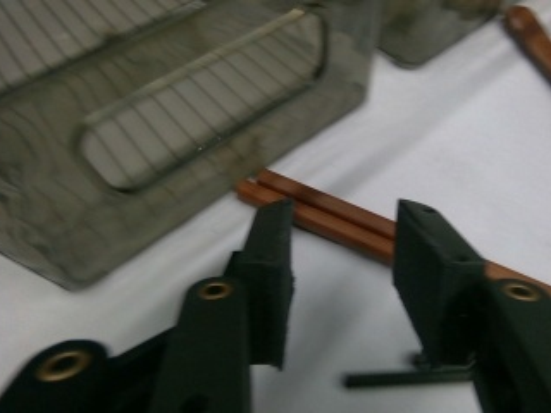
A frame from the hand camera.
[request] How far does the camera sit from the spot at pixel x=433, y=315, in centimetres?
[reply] The depth is 7.3 cm.
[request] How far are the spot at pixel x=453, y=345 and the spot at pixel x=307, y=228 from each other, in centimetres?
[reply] It's about 7.7 cm.
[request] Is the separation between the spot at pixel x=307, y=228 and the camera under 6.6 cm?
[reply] no
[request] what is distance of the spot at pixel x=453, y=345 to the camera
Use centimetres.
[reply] It's roughly 7.2 cm from the lens.
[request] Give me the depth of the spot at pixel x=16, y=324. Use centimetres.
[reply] 13.8 cm from the camera.
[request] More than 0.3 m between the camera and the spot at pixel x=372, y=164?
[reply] no
